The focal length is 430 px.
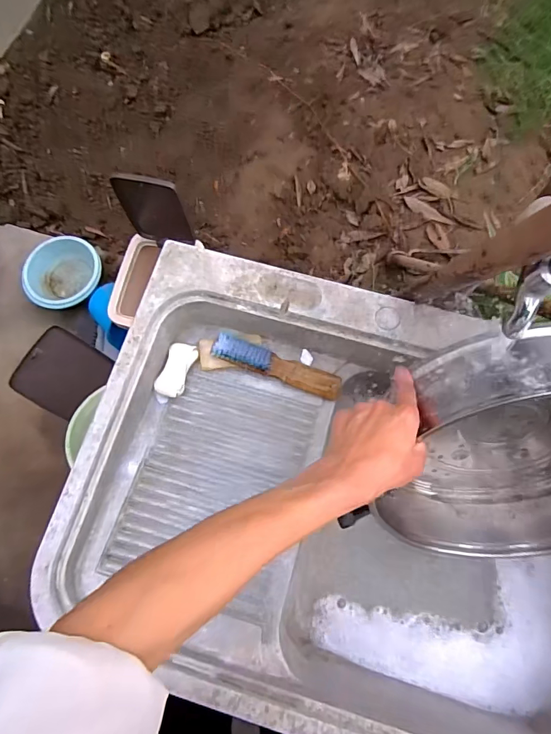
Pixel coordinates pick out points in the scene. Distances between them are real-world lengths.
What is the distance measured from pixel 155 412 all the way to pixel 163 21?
224.0cm

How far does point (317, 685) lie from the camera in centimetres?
53.8

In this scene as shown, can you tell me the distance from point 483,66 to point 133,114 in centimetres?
165.7

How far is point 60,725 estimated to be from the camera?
0.618 feet

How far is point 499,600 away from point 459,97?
214.0 cm

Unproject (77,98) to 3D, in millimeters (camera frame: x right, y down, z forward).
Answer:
(-897, -1214, 1941)

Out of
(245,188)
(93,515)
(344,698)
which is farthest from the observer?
(245,188)

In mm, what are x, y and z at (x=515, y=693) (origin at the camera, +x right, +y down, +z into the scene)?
(356, 484, 637)

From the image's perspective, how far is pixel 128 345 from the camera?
0.621m

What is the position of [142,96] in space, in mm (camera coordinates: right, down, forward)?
(-604, -1231, 1948)

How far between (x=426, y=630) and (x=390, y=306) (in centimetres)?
50.2

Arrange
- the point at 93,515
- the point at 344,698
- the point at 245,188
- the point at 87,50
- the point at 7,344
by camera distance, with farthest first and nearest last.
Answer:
the point at 87,50 → the point at 245,188 → the point at 7,344 → the point at 93,515 → the point at 344,698

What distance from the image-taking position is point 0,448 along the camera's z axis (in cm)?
144.2

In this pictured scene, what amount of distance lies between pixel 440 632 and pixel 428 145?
6.086 feet

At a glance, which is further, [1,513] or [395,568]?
[1,513]

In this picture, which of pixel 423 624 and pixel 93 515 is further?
pixel 423 624

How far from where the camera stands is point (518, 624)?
0.663 m

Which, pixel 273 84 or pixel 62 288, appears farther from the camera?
pixel 273 84

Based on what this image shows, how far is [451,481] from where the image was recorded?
0.652m

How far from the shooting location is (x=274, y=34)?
203.9 cm

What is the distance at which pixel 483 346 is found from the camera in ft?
1.379

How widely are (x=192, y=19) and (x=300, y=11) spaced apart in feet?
1.758

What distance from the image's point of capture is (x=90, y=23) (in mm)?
2061
